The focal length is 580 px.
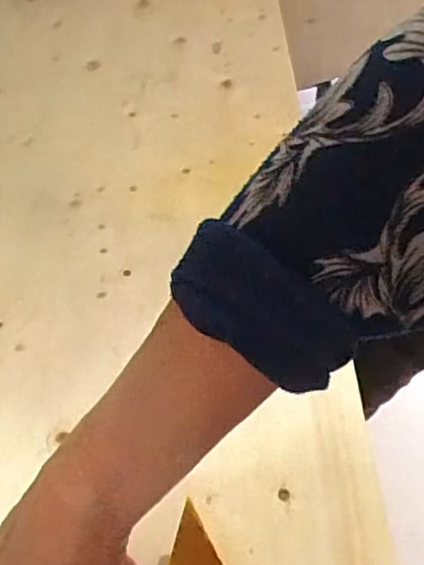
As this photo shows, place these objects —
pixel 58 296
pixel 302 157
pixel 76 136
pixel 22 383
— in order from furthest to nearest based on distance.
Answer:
1. pixel 76 136
2. pixel 58 296
3. pixel 22 383
4. pixel 302 157

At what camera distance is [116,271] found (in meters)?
0.473

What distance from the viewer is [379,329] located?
0.235m

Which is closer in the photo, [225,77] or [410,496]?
[225,77]

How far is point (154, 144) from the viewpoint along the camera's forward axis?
1.896 ft

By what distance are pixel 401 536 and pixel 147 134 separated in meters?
0.570

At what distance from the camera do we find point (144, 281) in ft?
1.527

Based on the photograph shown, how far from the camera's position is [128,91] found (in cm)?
64.6

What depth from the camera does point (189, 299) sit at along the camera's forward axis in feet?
0.758

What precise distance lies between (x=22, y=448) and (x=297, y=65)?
0.850m

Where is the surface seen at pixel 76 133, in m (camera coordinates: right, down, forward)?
(-0.135, -0.149, 0.593)

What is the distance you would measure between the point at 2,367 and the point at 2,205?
0.566 feet

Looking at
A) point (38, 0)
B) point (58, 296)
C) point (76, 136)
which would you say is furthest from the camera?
point (38, 0)

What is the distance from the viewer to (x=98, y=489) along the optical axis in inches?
9.56

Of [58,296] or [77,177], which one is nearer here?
[58,296]

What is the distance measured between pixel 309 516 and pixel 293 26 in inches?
32.89

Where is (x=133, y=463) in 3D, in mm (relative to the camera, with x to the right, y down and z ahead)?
(-32, 75, 242)

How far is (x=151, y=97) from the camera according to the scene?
0.634 m

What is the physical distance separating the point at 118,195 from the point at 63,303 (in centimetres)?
12.4

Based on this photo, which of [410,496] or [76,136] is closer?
[76,136]

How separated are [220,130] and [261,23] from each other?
0.240m

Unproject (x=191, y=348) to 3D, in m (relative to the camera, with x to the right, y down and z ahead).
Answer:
(-0.008, 0.027, 0.237)

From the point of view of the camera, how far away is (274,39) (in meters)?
0.702
